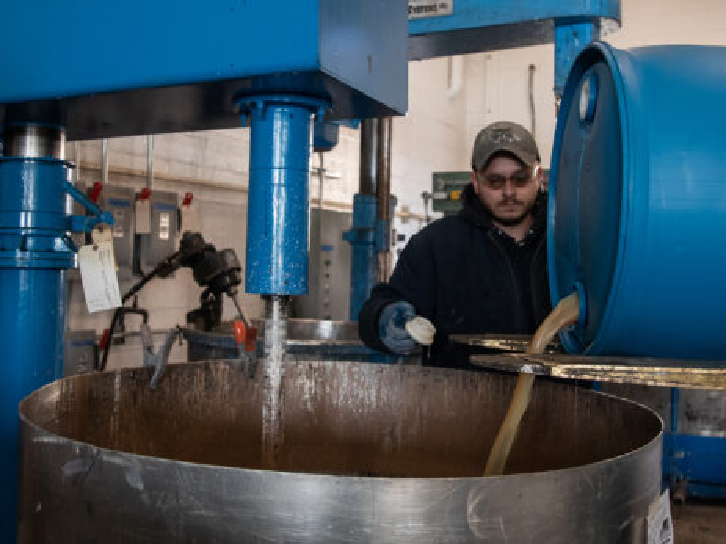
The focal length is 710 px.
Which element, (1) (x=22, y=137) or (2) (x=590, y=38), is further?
(2) (x=590, y=38)

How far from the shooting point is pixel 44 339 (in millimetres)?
1180

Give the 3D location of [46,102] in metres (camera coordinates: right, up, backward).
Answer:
(-0.46, 0.24, -1.00)

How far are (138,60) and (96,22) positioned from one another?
96 millimetres

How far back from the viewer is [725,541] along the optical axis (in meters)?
3.02

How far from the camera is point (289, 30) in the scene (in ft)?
2.60

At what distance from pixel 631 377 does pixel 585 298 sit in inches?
9.1

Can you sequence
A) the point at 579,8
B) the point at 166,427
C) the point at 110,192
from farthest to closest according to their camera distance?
the point at 110,192 → the point at 579,8 → the point at 166,427

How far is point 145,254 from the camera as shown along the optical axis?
2.86 meters

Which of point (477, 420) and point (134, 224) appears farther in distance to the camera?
point (134, 224)

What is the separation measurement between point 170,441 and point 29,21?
2.12 ft

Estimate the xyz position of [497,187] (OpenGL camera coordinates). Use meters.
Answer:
(0.35, 0.22, -1.86)

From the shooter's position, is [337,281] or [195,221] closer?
[195,221]

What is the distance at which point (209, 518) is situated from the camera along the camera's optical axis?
0.57 metres

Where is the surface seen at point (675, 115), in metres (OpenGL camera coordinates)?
(0.35, 0.18, -0.79)

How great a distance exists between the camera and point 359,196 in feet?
10.4

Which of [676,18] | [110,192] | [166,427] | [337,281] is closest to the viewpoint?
[166,427]

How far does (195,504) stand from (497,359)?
1.19 ft

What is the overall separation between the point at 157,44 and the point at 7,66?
0.27m

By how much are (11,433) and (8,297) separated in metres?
0.23

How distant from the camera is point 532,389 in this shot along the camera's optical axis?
3.38 feet

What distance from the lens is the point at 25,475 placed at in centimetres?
71

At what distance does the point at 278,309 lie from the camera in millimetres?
909
